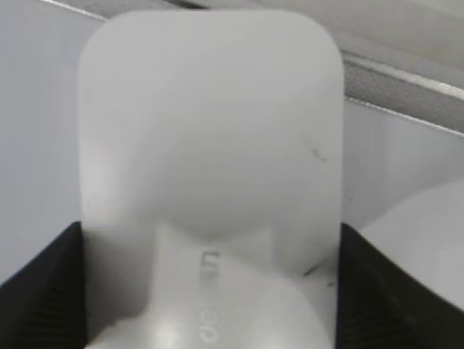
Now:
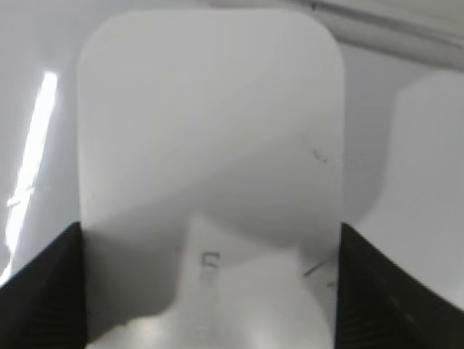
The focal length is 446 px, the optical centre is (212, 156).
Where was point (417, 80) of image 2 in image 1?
[366, 121]
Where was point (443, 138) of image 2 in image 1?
[397, 196]
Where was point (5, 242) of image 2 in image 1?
out of view
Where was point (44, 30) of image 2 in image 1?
out of view
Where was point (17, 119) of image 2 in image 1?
out of view
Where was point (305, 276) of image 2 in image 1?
moved
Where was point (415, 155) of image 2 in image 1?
[361, 218]
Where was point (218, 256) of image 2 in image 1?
moved
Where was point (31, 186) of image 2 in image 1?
out of view
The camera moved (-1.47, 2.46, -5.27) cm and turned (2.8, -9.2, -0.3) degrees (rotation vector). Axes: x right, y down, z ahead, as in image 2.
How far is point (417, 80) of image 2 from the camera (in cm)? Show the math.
Match in image 1: (366, 121)
Lens distortion: small
Corrected for the turn = (366, 121) rotated by (-2.8, 9.2, 0.3) degrees = (451, 142)
Parallax in y = 142 − 80 = 62 px
Pixels from centre = 142 − 156 = -14 px
Depth = (focal length × move down − pixels from centre × move ahead) / parallax = (446 × 2.46 − (-14) × (-5.27)) / 62 = (1097.16 − 73.78) / 62 = 1023.38 / 62 = 16.5 cm
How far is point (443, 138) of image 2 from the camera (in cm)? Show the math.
Match in image 1: (397, 196)
Lens distortion: small
Corrected for the turn = (397, 196) rotated by (-2.8, 9.2, 0.3) degrees = (489, 224)
Parallax in y = 224 − 138 = 86 px
Pixels from centre = 224 − 156 = 68 px
Depth = (focal length × move down − pixels from centre × move ahead) / parallax = (446 × 2.46 − 68 × (-5.27)) / 86 = (1097.16 − (-358.36)) / 86 = 1455.52 / 86 = 16.9 cm
